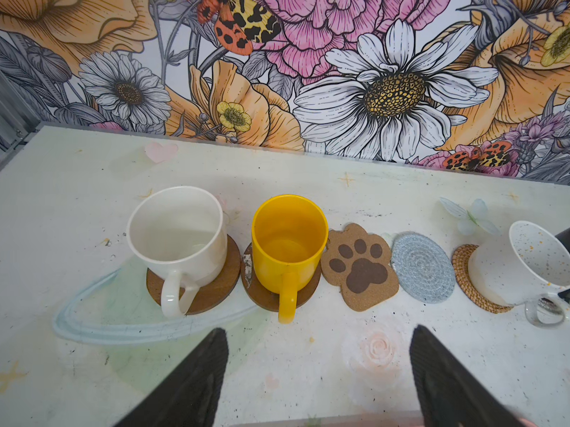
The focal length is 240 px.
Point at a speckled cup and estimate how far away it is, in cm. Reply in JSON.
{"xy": [522, 267], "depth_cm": 29.5}
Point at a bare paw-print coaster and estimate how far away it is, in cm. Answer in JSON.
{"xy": [356, 258], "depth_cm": 36.4}
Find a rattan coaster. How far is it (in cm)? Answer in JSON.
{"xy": [463, 252], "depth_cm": 41.0}
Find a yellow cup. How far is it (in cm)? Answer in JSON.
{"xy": [290, 230], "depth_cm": 32.4}
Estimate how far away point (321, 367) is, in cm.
28.2
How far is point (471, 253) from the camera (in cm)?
41.1
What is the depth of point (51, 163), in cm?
36.8
